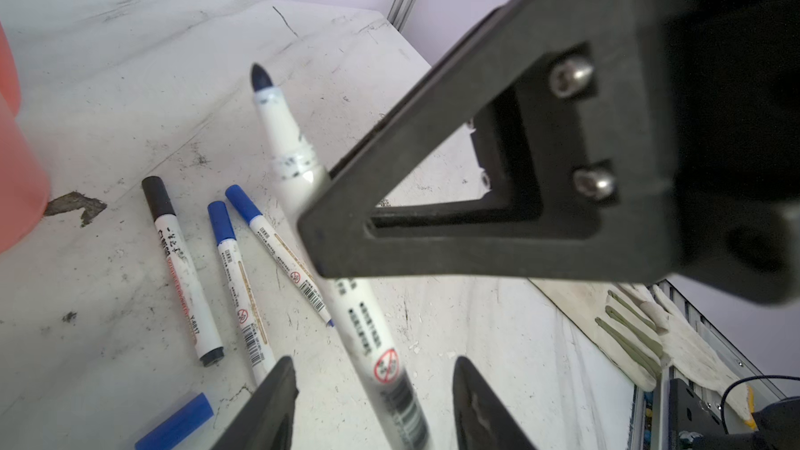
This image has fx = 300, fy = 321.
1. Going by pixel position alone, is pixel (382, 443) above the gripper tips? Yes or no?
No.
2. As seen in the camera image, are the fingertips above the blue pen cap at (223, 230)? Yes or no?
No.
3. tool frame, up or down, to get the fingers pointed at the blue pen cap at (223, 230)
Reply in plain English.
Shift down.
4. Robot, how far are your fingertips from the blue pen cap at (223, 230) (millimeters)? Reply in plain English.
My estimate: 182 millimeters.
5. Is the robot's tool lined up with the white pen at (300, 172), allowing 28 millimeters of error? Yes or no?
No
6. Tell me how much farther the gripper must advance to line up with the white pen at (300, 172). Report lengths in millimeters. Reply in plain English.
It's 8 millimeters.
